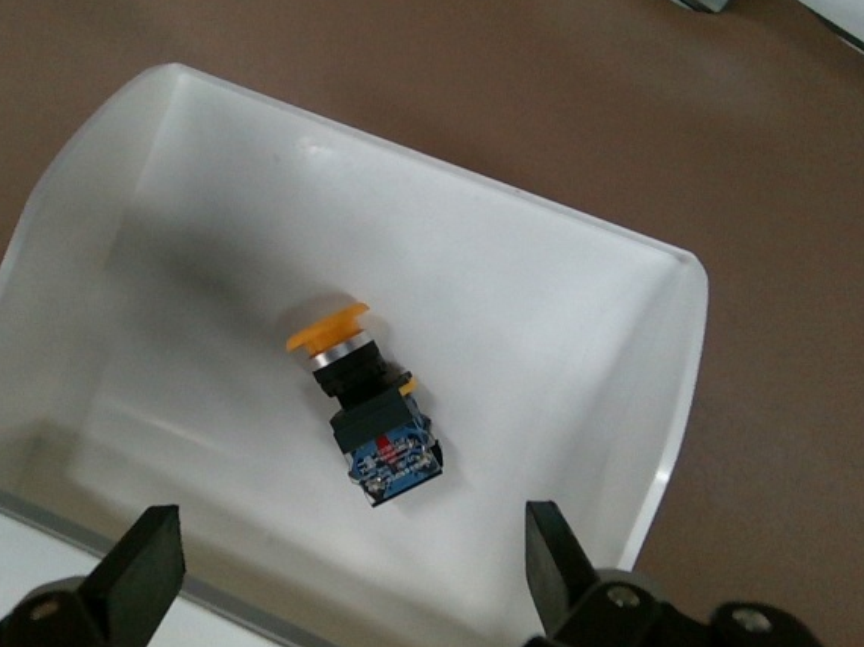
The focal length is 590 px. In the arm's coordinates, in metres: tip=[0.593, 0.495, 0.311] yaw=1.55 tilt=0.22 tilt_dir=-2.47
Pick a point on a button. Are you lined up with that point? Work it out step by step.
Button: pixel (358, 396)
Going straight down, the gripper lands at: (387, 459)
Gap right in the image ~ -0.013 m
Gap up in the image ~ 0.025 m
Image right, in the arm's axes = (cos(yaw), sin(yaw)) = (cos(1.55), sin(1.55)) = (0.021, 1.000)
Image up, in the arm's axes = (-sin(yaw), cos(yaw)) = (-1.000, 0.021)
Move = gap right * image right + gap up * image up = -0.013 * (0.021, 1.000) + 0.025 * (-1.000, 0.021) = (-0.025, -0.012) m
New position = tip + move = (0.593, 0.495) + (-0.025, -0.012) = (0.568, 0.483) m
Length of the move = sqrt((-0.025)**2 + (-0.012)**2) = 0.028 m
Lined up (within 0.02 m)? 0.028 >= 0.02, so no
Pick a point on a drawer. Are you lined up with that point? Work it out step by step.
Drawer: pixel (661, 390)
Going straight down, the gripper lands at: (387, 459)
Gap right in the image ~ 0.105 m
Gap up in the image ~ 0.028 m
Image right, in the arm's axes = (cos(yaw), sin(yaw)) = (cos(1.55), sin(1.55)) = (0.021, 1.000)
Image up, in the arm's axes = (-sin(yaw), cos(yaw)) = (-1.000, 0.021)
Move = gap right * image right + gap up * image up = 0.105 * (0.021, 1.000) + 0.028 * (-1.000, 0.021) = (-0.026, 0.106) m
New position = tip + move = (0.593, 0.495) + (-0.026, 0.106) = (0.567, 0.601) m
Length of the move = sqrt((-0.026)**2 + 0.106**2) = 0.109 m
Lined up (within 0.02 m)? 0.109 >= 0.02, so no
